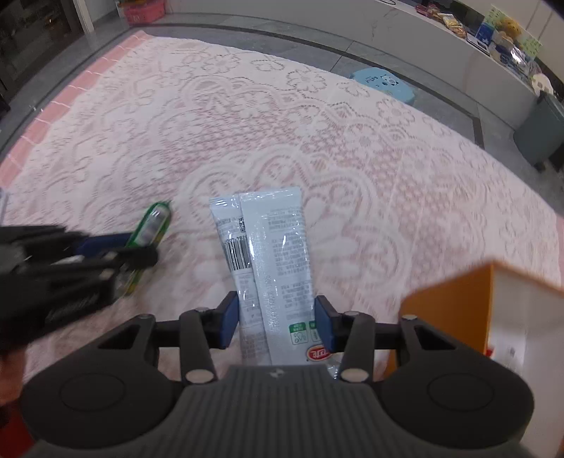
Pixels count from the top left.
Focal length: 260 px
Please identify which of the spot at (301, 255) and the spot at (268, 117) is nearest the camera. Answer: the spot at (301, 255)
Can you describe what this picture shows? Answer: A black gripper is over a lace-patterned cloth with a flat white packet lying on it, with an open orange-sided box at the lower right, another black gripper holding a green-edged object on the left, and a grey tiled floor beyond.
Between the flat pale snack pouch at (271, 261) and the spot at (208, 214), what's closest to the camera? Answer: the flat pale snack pouch at (271, 261)
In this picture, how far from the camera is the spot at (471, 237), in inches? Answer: approx. 9.1 inches
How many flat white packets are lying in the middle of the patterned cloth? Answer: There is one flat white packet in the middle of the cloth.
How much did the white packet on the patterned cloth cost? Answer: The photo doesn't show a price, so I can't tell what the packet cost.
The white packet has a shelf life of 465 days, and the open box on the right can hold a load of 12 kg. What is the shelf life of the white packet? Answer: 465 days
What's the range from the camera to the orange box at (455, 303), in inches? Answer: approx. 5.6 inches
